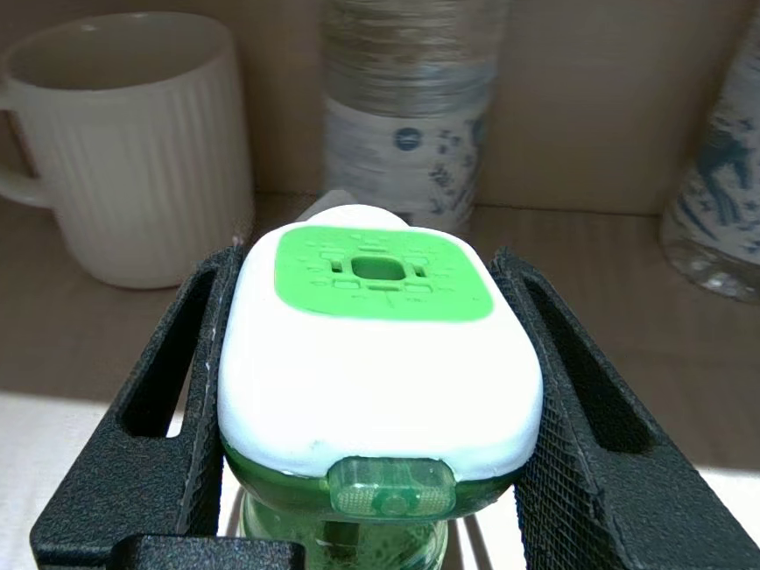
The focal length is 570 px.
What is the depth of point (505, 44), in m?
0.237
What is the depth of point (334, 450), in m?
0.069
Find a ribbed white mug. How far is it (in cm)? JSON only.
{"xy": [119, 91], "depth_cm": 18.9}
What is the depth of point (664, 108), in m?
0.247
